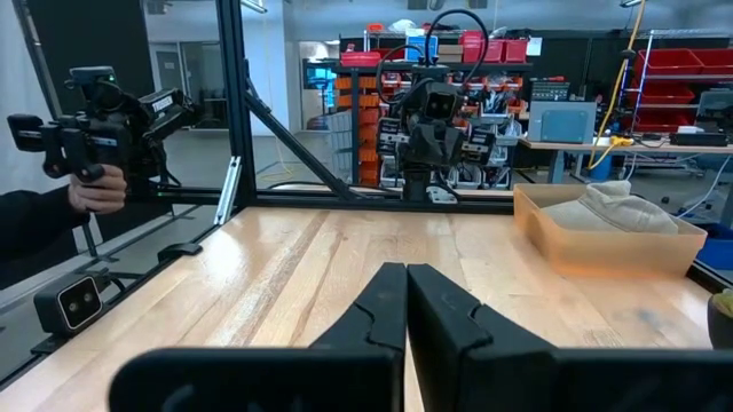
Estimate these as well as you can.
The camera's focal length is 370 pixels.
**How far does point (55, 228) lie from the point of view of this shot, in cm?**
It's roughly 51.9 centimeters from the lens.

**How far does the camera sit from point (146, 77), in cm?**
Estimated at 276.4 centimeters.

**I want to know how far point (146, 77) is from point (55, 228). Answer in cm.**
Around 275.1 centimeters, point to point.

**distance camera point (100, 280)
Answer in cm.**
41.4 centimeters or so.

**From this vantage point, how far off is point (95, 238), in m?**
Point (95, 238) sits about 2.491 meters away.

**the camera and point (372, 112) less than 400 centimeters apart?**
Yes.

